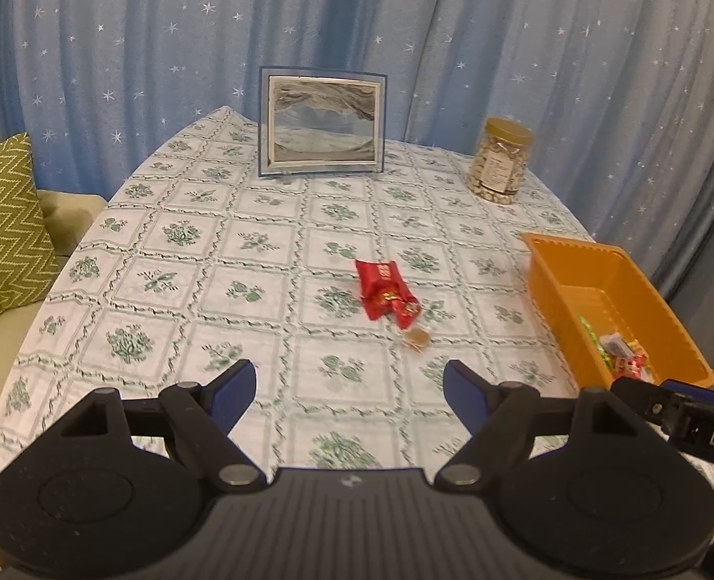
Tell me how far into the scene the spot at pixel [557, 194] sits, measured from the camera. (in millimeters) The spot at pixel [557, 194] appears at a camera distance of 1026mm.
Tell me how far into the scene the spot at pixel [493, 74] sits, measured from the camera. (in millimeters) The spot at pixel [493, 74] appears at a camera distance of 760mm.
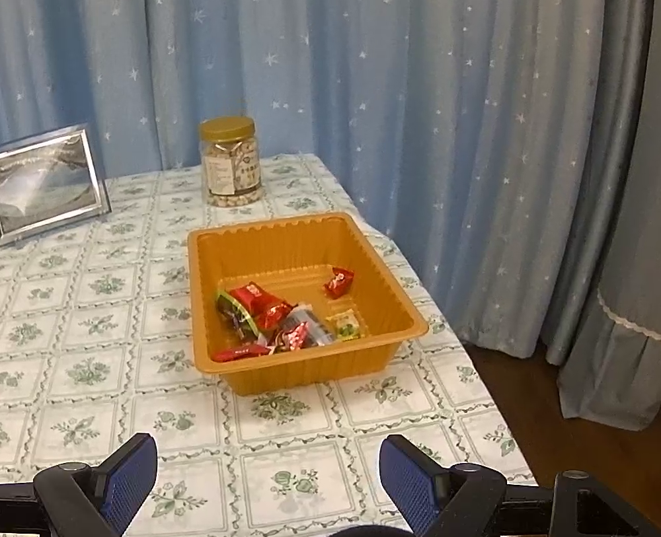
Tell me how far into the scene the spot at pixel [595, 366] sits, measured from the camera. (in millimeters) The spot at pixel [595, 366] appears at a camera distance of 1331mm.
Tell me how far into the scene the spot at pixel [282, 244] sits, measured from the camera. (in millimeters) The spot at pixel [282, 244] appears at a camera distance of 651mm.
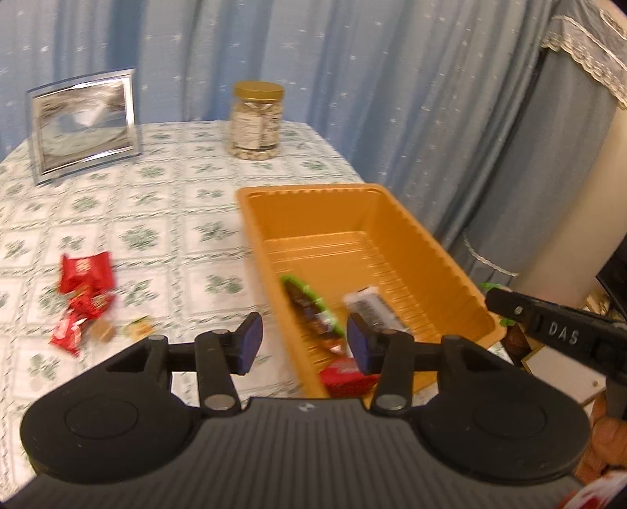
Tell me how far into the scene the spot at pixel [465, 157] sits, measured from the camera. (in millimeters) The spot at pixel [465, 157] appears at a camera distance of 1075mm.
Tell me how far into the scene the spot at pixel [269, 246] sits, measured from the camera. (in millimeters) The spot at pixel [269, 246] appears at a camera distance of 366mm.
